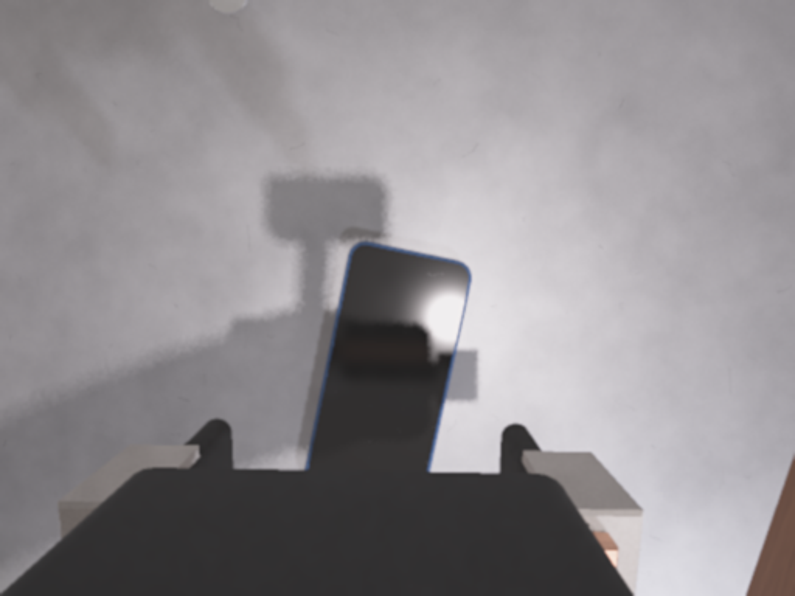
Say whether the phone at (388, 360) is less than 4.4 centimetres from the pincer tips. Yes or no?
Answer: No
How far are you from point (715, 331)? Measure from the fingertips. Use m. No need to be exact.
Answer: About 0.22 metres from point (715, 331).
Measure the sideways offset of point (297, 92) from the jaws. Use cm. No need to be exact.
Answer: Close to 5 centimetres left.
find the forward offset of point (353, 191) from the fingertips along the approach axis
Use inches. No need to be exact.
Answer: 4 inches forward.
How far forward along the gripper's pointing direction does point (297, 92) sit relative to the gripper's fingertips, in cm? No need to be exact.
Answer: 12 centimetres more.
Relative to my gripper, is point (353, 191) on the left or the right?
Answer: It's left for point (353, 191).
